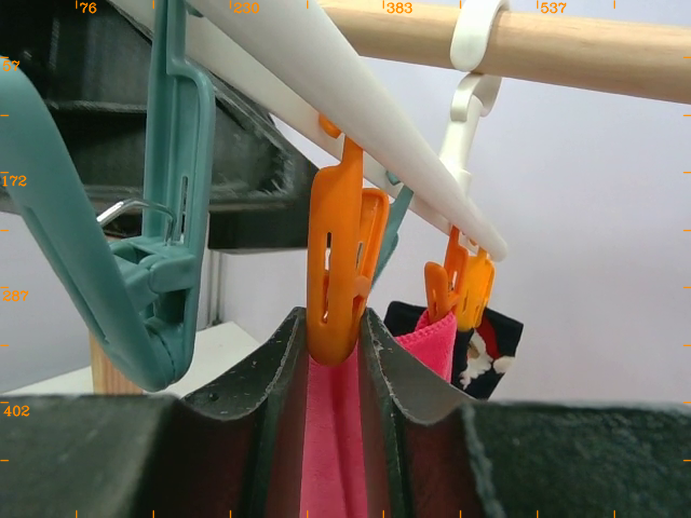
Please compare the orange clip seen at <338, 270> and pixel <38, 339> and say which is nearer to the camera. The orange clip seen at <338, 270>
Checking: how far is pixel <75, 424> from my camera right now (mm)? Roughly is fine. 33 mm
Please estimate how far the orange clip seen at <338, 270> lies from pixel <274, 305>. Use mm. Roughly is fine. 751 mm
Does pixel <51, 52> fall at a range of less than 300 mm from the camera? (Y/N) Y
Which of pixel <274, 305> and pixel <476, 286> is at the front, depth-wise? Pixel <476, 286>
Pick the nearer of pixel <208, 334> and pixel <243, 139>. Pixel <243, 139>
